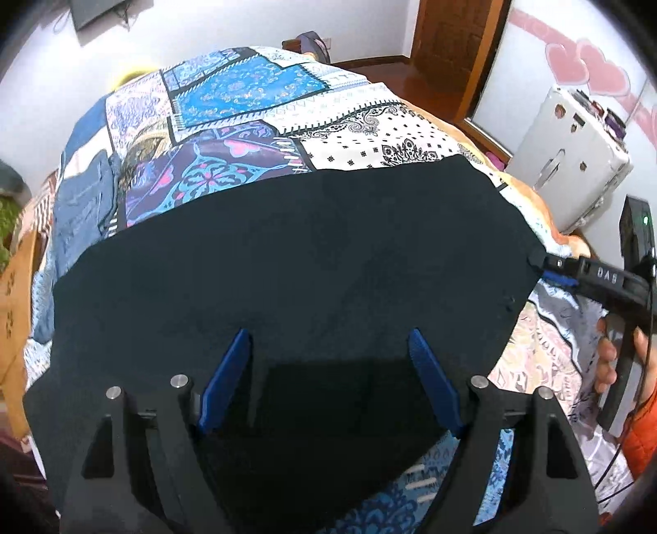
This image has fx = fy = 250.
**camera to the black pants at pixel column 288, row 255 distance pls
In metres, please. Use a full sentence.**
The image puts the black pants at pixel column 288, row 255 at a depth of 0.148 m.

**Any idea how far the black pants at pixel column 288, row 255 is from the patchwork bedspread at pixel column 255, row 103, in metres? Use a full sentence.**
Between the black pants at pixel column 288, row 255 and the patchwork bedspread at pixel column 255, row 103, the distance is 0.338 m.

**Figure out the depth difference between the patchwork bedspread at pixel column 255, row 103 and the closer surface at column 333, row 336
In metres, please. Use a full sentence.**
The patchwork bedspread at pixel column 255, row 103 sits deeper in the scene than the surface at column 333, row 336, by 0.209 m.

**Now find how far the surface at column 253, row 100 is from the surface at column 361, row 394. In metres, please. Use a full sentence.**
The actual distance between the surface at column 361, row 394 and the surface at column 253, row 100 is close to 0.434 m.

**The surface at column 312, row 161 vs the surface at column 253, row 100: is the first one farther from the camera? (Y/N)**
N

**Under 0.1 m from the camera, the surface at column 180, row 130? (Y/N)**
N

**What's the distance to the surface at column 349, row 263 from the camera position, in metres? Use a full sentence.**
The estimated depth of the surface at column 349, row 263 from the camera is 0.158 m.

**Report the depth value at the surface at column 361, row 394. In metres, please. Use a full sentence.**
The z-distance from the camera to the surface at column 361, row 394 is 0.115 m.

